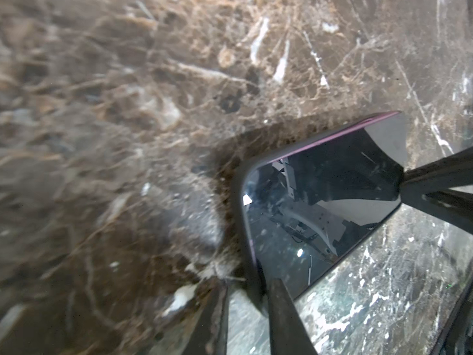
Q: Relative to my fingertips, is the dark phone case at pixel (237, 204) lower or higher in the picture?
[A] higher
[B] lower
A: A
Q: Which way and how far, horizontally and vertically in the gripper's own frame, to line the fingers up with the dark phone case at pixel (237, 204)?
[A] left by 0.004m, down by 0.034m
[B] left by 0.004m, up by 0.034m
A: B
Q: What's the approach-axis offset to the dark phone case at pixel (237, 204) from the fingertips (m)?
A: 0.014m
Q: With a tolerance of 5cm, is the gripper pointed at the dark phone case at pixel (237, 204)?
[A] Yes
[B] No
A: A
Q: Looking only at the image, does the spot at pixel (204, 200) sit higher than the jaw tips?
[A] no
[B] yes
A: B
